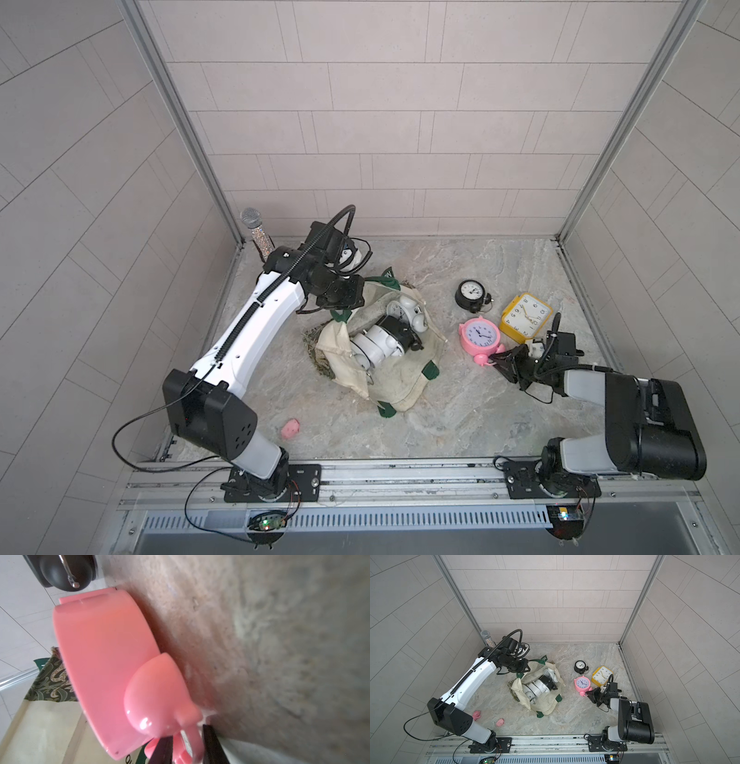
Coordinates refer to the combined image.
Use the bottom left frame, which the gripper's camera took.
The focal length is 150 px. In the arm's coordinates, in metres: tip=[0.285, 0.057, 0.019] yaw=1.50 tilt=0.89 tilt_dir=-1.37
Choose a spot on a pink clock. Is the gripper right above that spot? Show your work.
Pink clock: pixel (106, 654)
Spot straight below the gripper: (190, 731)
Gap right in the image ≈ -0.036 m
Gap up in the image ≈ 0.049 m
Image right, in the arm's axes = (cos(yaw), sin(yaw)) = (cos(1.50), sin(1.50)) = (0.071, 0.997)
Image up, in the arm's axes = (-sin(yaw), cos(yaw)) = (-0.997, 0.071)
Move = gap right × image right + gap up × image up = -0.036 × (0.071, 0.997) + 0.049 × (-0.997, 0.071) = (-0.051, -0.032) m
Target = tip + move = (0.285, 0.057) + (-0.051, -0.032) = (0.234, 0.025) m
Length of the move = √((-0.051)² + (-0.032)²) = 0.060 m
Lined up (within 0.02 m)? 0.060 ≥ 0.02, so no
